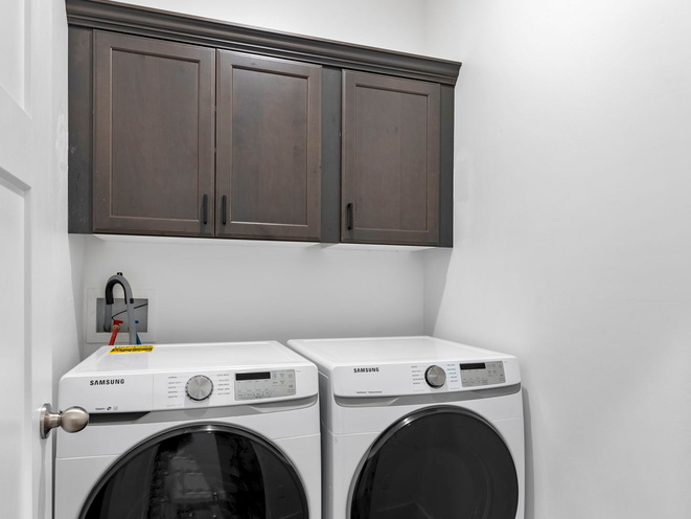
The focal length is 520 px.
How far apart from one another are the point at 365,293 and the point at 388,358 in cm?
77

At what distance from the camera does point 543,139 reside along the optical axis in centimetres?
168

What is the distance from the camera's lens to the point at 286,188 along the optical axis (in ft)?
6.55

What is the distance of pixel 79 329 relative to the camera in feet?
6.43

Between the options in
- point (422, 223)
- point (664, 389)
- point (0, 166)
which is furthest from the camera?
point (422, 223)

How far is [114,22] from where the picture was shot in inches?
71.9

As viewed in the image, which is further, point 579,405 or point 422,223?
point 422,223

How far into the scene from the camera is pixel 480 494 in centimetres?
157

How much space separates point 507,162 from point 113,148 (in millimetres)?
1372

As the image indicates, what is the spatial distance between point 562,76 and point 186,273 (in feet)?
5.16

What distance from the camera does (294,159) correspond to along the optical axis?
6.60 feet

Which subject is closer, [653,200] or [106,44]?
[653,200]

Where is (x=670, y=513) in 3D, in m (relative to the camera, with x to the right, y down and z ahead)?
(0.77, 0.60, 1.15)

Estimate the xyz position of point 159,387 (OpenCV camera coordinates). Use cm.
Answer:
(-49, 34, 137)

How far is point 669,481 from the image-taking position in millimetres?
1159

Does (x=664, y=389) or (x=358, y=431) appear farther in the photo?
(x=358, y=431)

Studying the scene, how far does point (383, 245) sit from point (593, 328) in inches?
36.6

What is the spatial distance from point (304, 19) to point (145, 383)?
175 cm

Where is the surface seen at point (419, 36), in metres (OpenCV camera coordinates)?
(0.37, -1.08, 2.58)

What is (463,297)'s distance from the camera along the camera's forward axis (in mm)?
2121

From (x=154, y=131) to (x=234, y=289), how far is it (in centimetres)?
71

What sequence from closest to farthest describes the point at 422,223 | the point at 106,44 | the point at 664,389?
the point at 664,389 → the point at 106,44 → the point at 422,223

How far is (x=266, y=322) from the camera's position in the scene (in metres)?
2.26
